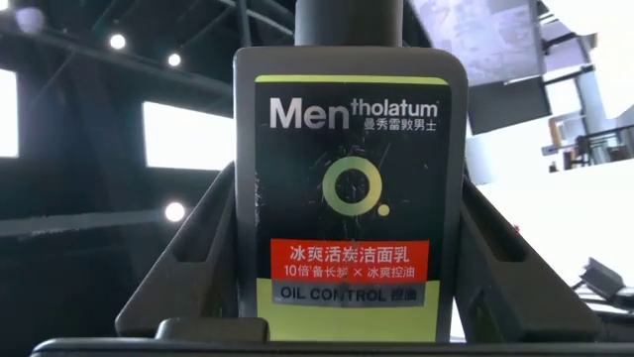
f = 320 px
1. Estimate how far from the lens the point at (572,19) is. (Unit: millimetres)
516
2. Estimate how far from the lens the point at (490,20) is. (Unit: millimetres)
943
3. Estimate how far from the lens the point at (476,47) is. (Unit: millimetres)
1045
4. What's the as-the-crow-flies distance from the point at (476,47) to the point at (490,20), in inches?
4.3
